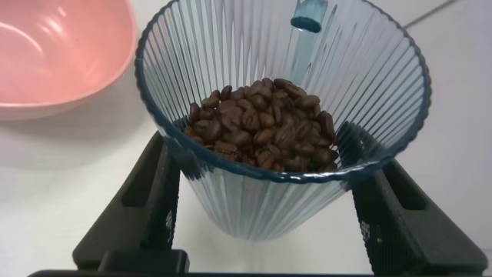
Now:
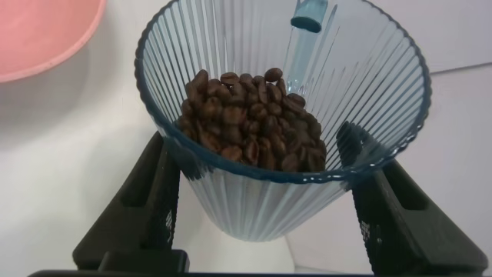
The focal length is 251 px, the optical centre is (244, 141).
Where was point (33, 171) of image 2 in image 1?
[123, 170]
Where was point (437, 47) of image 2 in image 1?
out of view
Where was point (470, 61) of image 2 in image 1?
out of view
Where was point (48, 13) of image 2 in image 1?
[108, 59]
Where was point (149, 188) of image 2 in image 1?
on the gripper
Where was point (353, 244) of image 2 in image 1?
[455, 213]
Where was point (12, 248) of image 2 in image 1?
hidden
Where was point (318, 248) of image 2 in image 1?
hidden
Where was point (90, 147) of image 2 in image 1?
hidden
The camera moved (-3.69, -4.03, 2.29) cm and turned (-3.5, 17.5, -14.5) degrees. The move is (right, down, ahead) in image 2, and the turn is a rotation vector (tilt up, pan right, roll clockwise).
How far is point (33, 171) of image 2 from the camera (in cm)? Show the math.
Match in image 1: (123, 170)
Lens distortion: small
With the camera's turn undone = (123, 170) rotated by (3.5, -17.5, 14.5) degrees = (7, 110)
Parallax in y = 110 - 171 = -61 px
Pixels from centre = 110 - 141 = -31 px
Depth = (focal length * move down - pixels from centre * move ahead) / parallax = (251 * (-4.03) - (-31) * 2.29) / (-61) = (-1011.53 - (-70.99)) / (-61) = -940.54 / (-61) = 15.4 cm
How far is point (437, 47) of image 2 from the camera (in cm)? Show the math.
Match in image 1: out of view, so can't triangulate
Depth: about 26.7 cm
